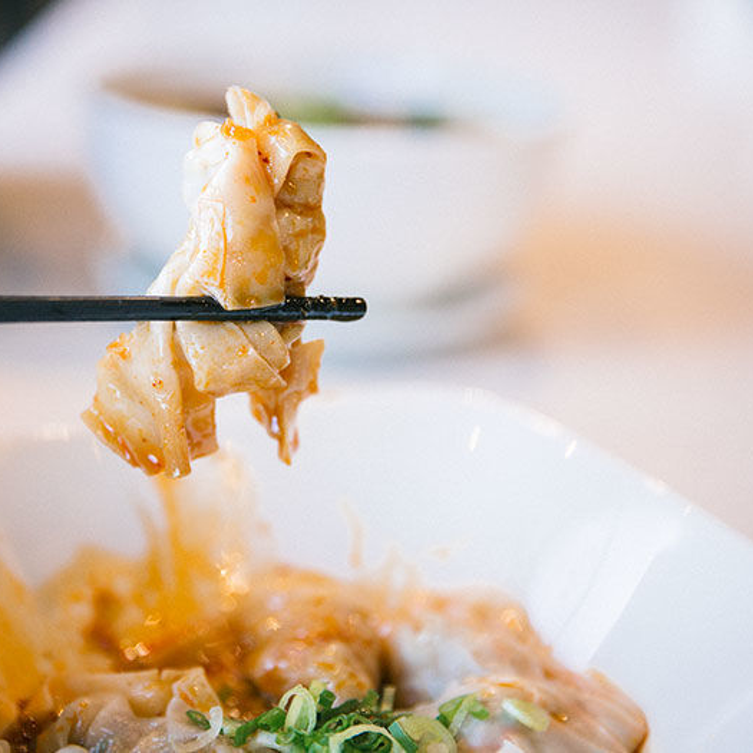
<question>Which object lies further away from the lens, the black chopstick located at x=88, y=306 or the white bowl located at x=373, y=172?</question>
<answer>the white bowl</answer>
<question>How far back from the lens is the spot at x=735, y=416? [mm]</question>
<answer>515 mm</answer>
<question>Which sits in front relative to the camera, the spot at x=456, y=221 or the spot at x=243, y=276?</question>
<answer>the spot at x=243, y=276</answer>
